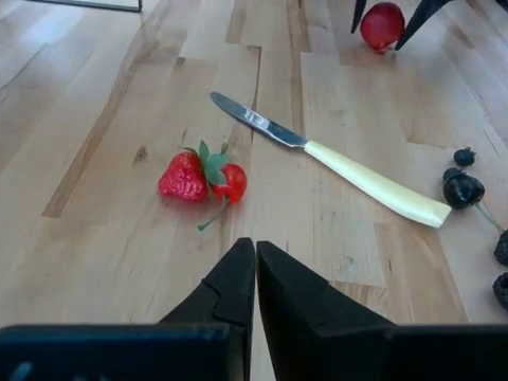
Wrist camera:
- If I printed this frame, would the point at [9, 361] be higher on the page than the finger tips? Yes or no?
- No.
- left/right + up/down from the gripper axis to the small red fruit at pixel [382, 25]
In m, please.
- Move 0.165 m to the right and 0.102 m up.
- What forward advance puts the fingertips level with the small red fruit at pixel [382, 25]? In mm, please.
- 324 mm.
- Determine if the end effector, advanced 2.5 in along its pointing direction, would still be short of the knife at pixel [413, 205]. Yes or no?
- yes
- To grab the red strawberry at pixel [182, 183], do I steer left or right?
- Left.
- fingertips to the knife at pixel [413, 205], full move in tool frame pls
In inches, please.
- In the gripper's frame, the offset from the fingertips to the knife at pixel [413, 205] is 4.6 in to the right, 1.2 in down and 4.6 in forward.
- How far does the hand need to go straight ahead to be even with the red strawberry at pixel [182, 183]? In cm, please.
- About 11.4 cm along the axis.
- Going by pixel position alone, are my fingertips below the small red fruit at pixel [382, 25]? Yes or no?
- Yes.
